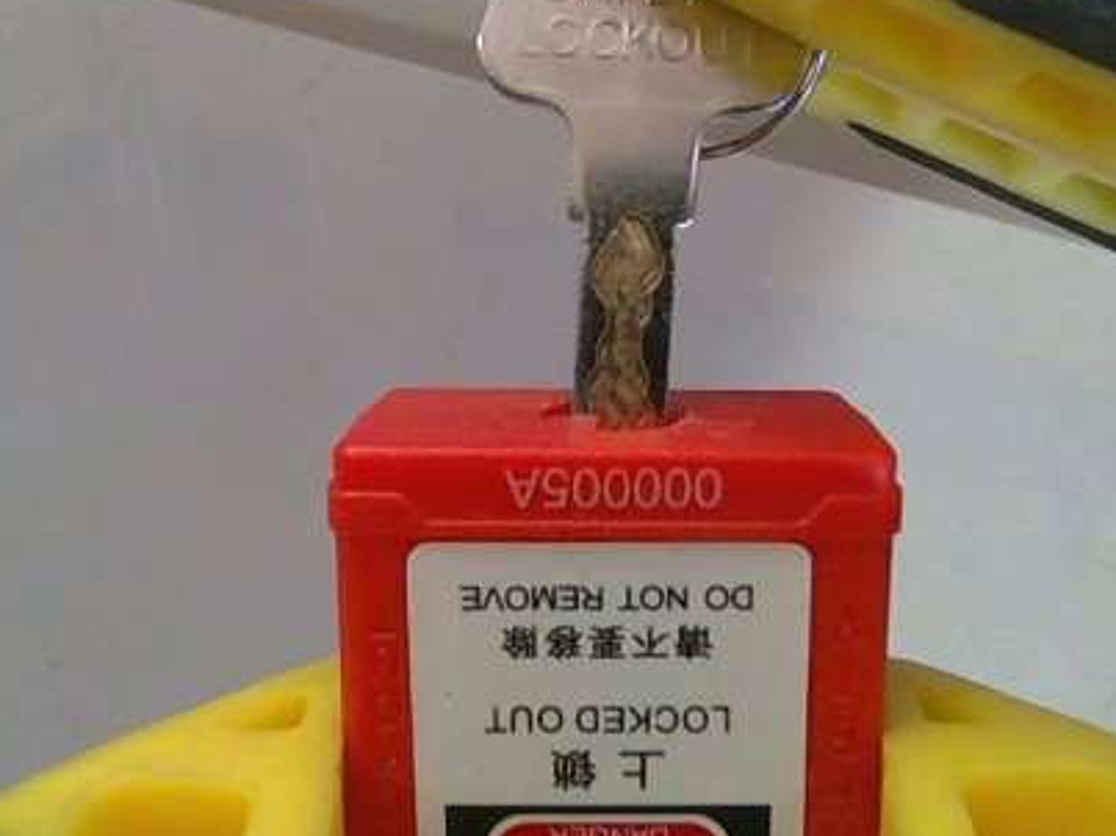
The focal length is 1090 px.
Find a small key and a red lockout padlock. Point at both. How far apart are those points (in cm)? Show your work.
Small key: at (591, 37), depth ≈ 7.8 cm
Red lockout padlock: at (616, 632), depth ≈ 7.1 cm
Offset in the image plane ≈ 4.1 cm
Depth offset = 7.8 - 7.1 = 0.7 cm
Distance = sqrt(offset in the image plane^2 + depth offset^2) = sqrt(4.1^2 + 0.7^2) = 4.2 cm
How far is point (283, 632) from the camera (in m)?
0.27
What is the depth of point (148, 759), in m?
0.07
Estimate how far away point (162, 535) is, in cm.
28.8
